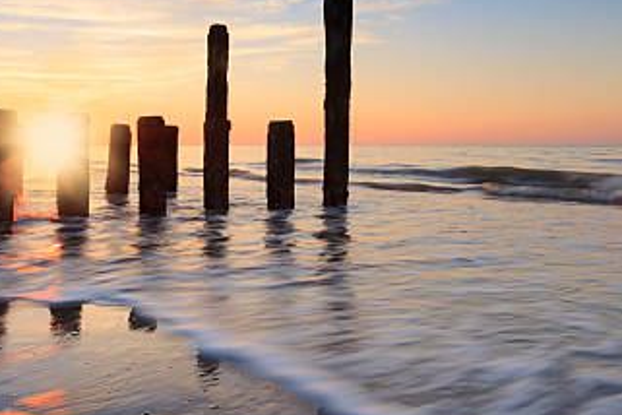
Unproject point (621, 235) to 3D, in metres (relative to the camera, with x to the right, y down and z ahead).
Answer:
(4.40, 0.40, 9.40)

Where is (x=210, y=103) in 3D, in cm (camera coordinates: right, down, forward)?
(-183, -187, 1186)

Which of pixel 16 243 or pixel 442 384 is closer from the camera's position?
pixel 442 384

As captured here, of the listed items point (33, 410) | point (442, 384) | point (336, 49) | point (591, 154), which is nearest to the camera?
point (33, 410)

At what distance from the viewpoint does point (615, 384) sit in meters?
3.17

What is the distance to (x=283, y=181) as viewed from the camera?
12225mm

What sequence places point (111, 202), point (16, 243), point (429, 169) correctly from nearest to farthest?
point (16, 243)
point (111, 202)
point (429, 169)

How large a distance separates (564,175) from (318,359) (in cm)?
2143

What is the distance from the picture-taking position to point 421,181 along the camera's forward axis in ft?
76.9

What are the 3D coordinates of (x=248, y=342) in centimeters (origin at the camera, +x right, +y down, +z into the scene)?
(-37, 80, 389)

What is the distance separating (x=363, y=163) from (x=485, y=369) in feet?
126

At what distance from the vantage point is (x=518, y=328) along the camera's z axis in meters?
4.23

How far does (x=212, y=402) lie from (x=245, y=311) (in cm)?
186

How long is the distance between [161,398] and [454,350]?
1731 mm

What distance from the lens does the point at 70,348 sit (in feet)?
12.1

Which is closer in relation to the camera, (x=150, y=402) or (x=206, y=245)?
(x=150, y=402)

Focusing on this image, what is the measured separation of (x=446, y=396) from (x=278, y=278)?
307 cm

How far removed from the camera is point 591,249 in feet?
26.2

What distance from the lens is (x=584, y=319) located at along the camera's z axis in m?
4.49

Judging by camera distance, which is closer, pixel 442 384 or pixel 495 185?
pixel 442 384

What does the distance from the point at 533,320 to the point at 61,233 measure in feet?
21.4

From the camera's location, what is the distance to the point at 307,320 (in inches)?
175

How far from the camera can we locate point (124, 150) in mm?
14834
